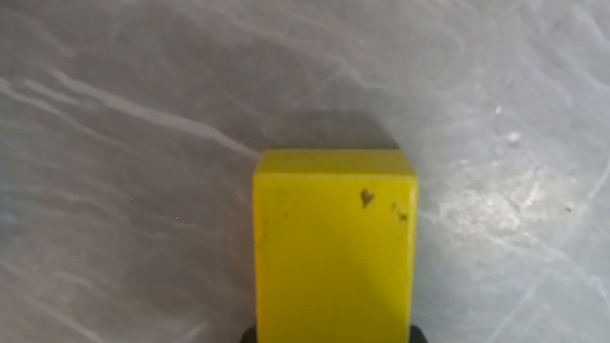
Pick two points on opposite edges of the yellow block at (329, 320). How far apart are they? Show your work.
True span ~ 2.9 cm
Edge pixels: (257, 320), (409, 320)
Apparent span = 409 - 257 = 152 px
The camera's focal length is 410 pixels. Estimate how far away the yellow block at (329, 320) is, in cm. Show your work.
Distance from the camera = focal length * true span / apparent span = 410 * 2.9 / 152 = 7.8 cm
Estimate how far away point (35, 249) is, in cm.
9.0
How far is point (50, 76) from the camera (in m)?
0.081
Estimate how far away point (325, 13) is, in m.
0.078
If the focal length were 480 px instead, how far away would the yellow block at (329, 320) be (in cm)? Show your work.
Distance from the camera = focal length * true span / apparent span = 480 * 2.9 / 152 = 9.2 cm
